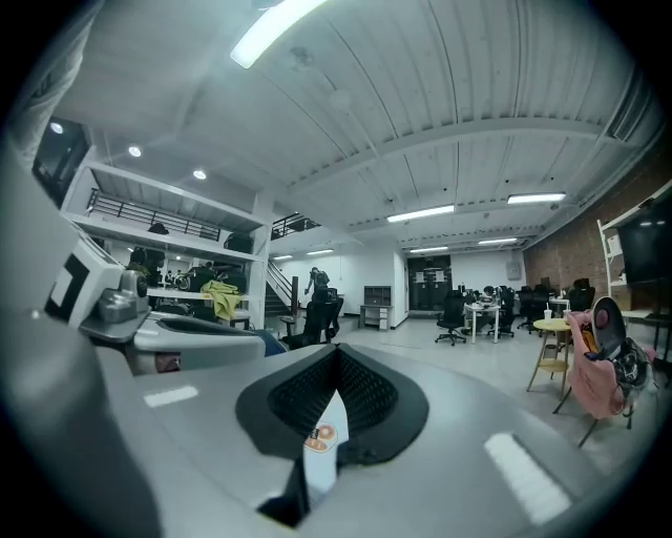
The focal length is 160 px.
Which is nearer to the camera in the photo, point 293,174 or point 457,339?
point 293,174

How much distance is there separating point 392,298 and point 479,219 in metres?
3.168

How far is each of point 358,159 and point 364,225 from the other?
2197 millimetres

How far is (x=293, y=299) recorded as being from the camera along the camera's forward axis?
16.149 feet

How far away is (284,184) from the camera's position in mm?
2452

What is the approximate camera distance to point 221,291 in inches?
47.89

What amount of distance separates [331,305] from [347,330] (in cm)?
248.6

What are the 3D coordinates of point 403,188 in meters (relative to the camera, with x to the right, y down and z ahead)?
(1.117, -1.354, 2.454)

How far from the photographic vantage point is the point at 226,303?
1.191m

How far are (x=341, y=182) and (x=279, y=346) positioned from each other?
244.2 centimetres

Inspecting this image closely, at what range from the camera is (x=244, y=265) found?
76.69 inches

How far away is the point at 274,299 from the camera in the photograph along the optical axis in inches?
193.67

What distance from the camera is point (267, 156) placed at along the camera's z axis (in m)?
1.805

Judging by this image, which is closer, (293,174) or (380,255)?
(293,174)

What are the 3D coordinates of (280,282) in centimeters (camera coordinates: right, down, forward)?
(-221.8, 57.0, 585.2)

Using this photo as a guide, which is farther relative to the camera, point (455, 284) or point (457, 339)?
point (455, 284)

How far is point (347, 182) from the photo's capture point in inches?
94.81

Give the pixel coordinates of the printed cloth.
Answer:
(317, 442)
